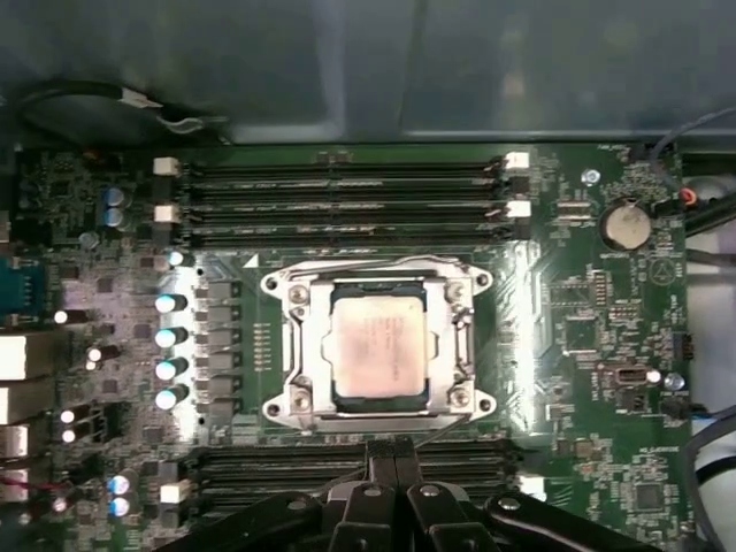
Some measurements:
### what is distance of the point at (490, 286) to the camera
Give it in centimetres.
20.6cm

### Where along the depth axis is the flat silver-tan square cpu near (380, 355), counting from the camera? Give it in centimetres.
19.6cm

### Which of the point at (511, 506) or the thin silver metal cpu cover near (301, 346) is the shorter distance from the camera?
The point at (511, 506)

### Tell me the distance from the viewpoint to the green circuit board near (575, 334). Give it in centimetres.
20.6cm

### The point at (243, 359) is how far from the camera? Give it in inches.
7.9in

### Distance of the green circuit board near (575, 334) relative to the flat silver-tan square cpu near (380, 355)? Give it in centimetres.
9.0cm

